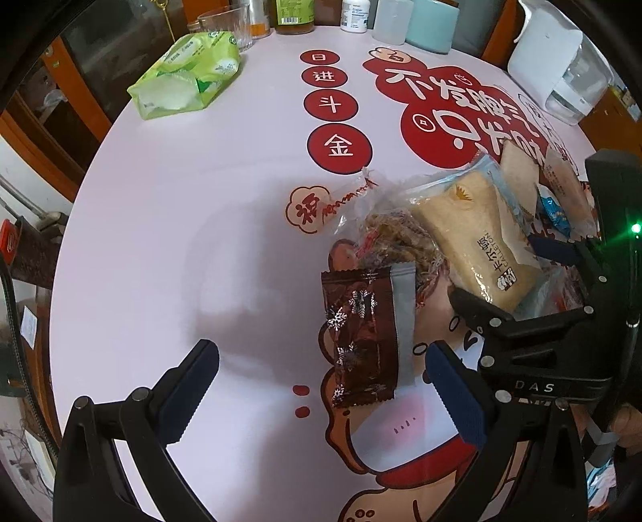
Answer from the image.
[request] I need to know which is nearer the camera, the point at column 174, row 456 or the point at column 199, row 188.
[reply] Going with the point at column 174, row 456.
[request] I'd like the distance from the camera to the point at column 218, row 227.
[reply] Maybe 16.9 centimeters.
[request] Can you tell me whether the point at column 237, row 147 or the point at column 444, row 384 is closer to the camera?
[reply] The point at column 444, row 384 is closer to the camera.
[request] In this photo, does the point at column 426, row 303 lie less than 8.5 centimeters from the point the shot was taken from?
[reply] No
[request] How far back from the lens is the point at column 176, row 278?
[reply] It's about 15.7 centimeters away.
